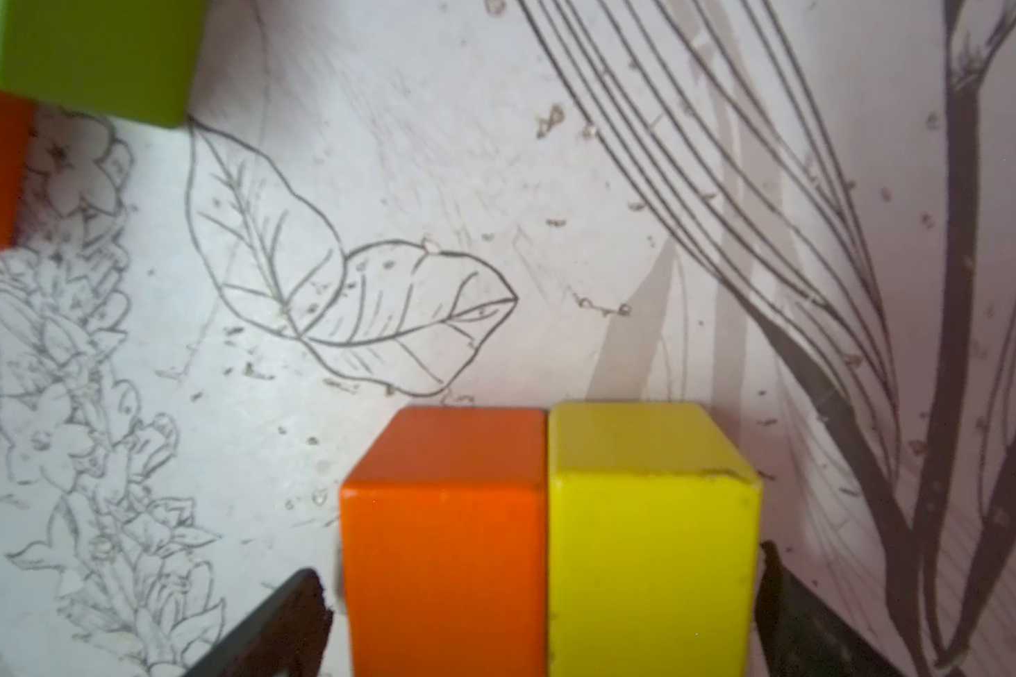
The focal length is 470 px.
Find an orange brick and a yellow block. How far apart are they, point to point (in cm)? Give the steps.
Orange brick: pixel (446, 487), depth: about 6.6 cm
Yellow block: pixel (654, 487), depth: about 6.5 cm
Difference across the image: about 2.9 cm
Depth difference = 6.6 - 6.5 = 0.1 cm
Straight-line distance = sqrt(difference across the image^2 + depth difference^2) = sqrt(2.9^2 + 0.1^2) = 2.9 cm
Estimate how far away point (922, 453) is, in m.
0.10
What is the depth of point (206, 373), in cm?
9.4
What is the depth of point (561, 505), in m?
0.07
